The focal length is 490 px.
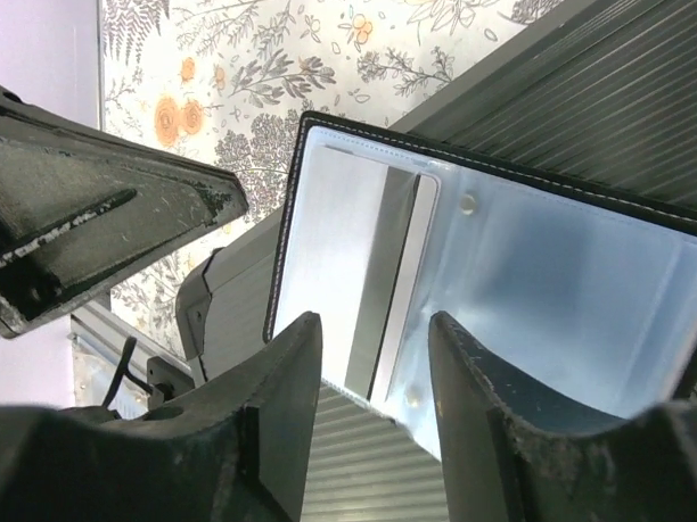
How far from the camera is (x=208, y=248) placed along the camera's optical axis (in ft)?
1.421

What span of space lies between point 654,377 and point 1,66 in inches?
25.54

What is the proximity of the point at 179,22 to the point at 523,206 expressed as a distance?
384mm

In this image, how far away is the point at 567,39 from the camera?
0.432 ft

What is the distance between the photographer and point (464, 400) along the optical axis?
0.283 ft

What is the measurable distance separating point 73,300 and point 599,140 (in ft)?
0.553

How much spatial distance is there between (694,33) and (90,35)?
0.605m

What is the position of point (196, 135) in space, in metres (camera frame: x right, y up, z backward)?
(-0.128, 0.106, -0.423)

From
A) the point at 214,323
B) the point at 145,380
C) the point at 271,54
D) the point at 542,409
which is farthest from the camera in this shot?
the point at 145,380

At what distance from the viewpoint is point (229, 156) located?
1.303 feet

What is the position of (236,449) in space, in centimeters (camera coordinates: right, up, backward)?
(-1.4, -2.4, -6.2)

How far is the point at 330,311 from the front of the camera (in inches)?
7.39

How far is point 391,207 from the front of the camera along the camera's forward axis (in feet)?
0.538

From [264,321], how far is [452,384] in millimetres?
136

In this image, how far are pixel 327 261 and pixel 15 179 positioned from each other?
102 mm

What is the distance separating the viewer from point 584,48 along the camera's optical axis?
129 mm

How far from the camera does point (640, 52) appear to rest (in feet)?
0.395

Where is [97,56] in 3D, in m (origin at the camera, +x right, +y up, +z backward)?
(-0.271, 0.222, -0.545)

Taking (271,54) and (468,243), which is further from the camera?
(271,54)

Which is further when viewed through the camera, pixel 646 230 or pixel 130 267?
pixel 130 267

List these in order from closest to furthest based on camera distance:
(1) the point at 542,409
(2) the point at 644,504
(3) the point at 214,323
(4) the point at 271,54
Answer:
(2) the point at 644,504
(1) the point at 542,409
(3) the point at 214,323
(4) the point at 271,54

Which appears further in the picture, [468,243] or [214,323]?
[214,323]

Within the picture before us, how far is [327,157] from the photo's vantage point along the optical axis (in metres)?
0.179
